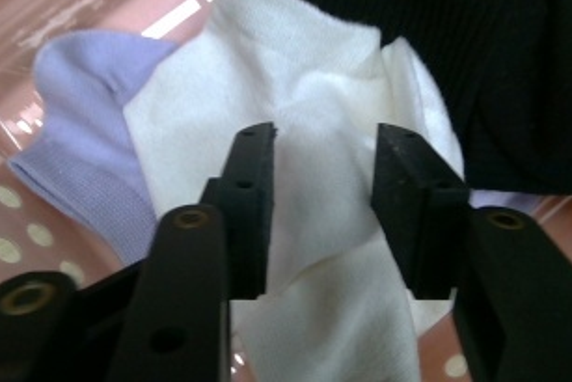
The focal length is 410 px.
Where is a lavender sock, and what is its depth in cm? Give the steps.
Location: (90, 122)
Edges: (78, 219), (103, 33)
Apparent span = sqrt((103 - 78)^2 + (219 - 33)^2) = 188 px
Physical span ≈ 6.3 cm
Depth = focal length * physical span / apparent span = 410 * 6.3 / 188 = 13.7 cm
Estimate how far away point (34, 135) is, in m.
0.141
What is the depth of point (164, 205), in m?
0.123
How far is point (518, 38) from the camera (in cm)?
13.0
